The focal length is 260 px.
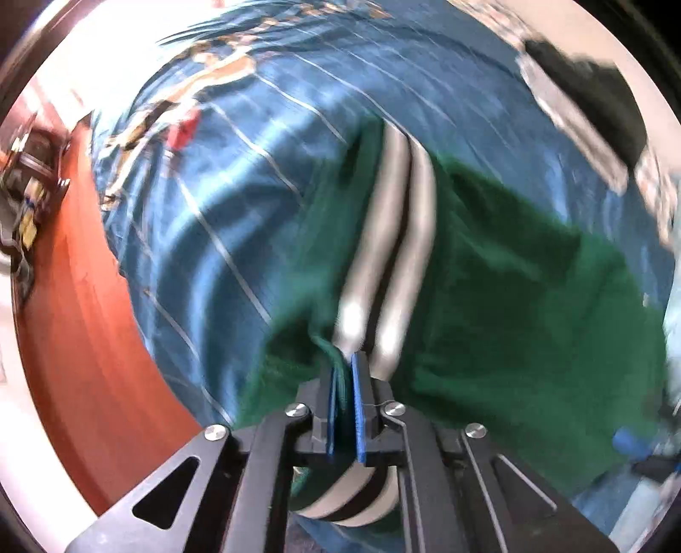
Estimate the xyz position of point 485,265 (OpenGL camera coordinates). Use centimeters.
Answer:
(8.8, 1.4, -14.1)

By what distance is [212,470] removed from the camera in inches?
1.92

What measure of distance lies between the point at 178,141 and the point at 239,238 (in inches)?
5.44

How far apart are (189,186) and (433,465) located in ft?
0.753

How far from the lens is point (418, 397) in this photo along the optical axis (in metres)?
0.127

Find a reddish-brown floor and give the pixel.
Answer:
[85, 340]

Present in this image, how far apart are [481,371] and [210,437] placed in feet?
0.462

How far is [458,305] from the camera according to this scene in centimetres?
13.7

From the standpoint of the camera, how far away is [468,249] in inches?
5.54

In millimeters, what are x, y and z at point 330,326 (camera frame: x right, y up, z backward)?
(-5, -18, -124)

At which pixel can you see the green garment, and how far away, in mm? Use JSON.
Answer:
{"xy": [511, 298], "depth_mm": 142}

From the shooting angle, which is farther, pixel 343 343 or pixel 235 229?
pixel 235 229

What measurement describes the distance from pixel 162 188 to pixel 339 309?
189 mm

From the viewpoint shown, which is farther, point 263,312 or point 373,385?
point 263,312

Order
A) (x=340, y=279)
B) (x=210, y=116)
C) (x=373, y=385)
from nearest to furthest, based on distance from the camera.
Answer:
(x=373, y=385) < (x=340, y=279) < (x=210, y=116)

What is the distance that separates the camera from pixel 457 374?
0.132m

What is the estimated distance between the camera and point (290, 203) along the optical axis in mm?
173

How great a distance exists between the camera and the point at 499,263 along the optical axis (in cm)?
14.3

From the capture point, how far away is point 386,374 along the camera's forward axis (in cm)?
12.2
